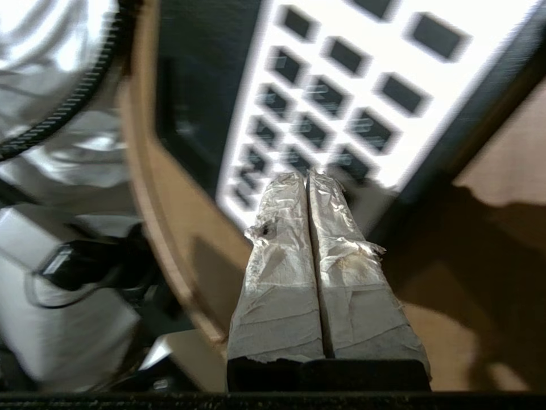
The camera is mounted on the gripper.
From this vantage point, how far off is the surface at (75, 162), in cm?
The depth is 54.7 centimetres.
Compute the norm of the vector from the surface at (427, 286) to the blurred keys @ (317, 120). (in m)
Around 0.093 metres.
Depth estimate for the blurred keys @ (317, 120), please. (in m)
Estimated at 0.130 metres.
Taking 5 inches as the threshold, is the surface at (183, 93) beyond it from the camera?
yes
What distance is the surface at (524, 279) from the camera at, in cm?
Close to 13.8 centimetres.
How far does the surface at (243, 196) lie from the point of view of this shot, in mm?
Roughly 180 millimetres from the viewpoint.
